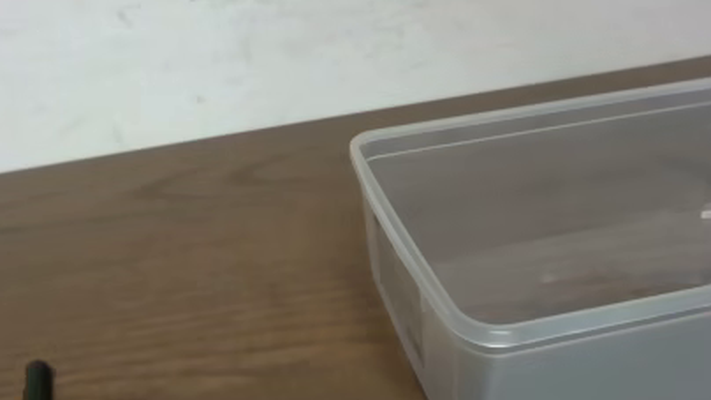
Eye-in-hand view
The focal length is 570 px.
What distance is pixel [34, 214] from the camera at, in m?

roughly 0.48 metres

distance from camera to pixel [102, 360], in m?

roughly 0.33 metres

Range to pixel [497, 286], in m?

roughly 0.38 metres

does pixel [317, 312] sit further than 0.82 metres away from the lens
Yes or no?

no

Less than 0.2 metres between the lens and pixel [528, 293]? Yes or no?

no

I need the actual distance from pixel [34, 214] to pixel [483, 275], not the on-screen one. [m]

roughly 0.38 metres

